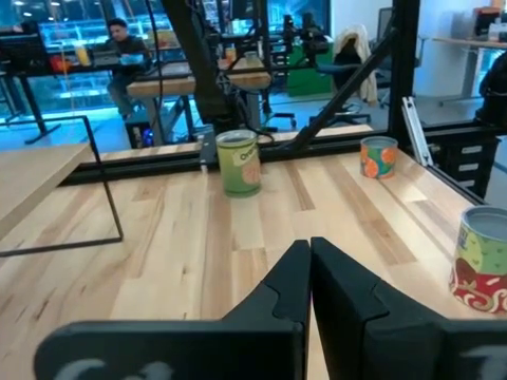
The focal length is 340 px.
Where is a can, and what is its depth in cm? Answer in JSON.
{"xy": [236, 141], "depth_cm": 56.8}
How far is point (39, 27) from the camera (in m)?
3.339
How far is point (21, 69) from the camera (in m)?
3.412
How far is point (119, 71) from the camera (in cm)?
348.2
